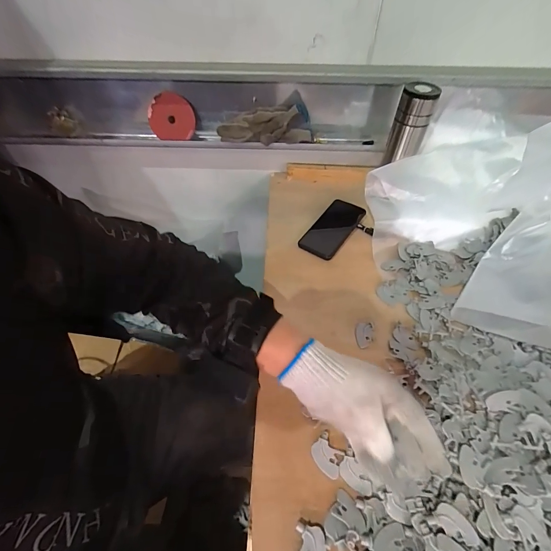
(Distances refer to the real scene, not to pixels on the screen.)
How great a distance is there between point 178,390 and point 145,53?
2.029ft

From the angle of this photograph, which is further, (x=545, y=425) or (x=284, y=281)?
(x=284, y=281)

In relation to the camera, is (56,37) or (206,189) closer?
(56,37)

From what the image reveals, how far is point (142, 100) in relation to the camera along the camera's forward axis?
0.670m

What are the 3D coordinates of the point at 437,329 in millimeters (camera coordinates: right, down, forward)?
(262, 88, 492)

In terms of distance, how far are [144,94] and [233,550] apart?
979 millimetres

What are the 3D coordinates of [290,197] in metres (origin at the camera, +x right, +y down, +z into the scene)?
(0.036, -0.190, 0.742)

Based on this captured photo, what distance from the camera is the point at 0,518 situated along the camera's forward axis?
0.195 meters

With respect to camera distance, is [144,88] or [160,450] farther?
[144,88]

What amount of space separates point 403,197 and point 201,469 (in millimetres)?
608

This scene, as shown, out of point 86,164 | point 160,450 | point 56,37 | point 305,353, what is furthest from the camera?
point 86,164

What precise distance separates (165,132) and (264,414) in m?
0.643

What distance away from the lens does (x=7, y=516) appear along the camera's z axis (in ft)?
0.657

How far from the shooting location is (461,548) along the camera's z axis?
12.31 inches

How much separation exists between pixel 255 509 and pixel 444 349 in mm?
348

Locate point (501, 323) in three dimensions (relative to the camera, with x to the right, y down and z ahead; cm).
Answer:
(33.7, 7.2, 45.3)

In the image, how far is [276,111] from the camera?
2.247 ft

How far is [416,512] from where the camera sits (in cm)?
33.7

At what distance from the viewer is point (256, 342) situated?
0.320 metres

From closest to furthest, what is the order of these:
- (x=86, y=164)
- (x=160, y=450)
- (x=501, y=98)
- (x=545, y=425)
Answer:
(x=545, y=425), (x=160, y=450), (x=501, y=98), (x=86, y=164)

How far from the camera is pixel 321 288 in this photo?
0.551 m

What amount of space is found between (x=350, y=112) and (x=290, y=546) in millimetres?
949

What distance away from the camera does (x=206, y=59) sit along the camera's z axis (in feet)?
1.985
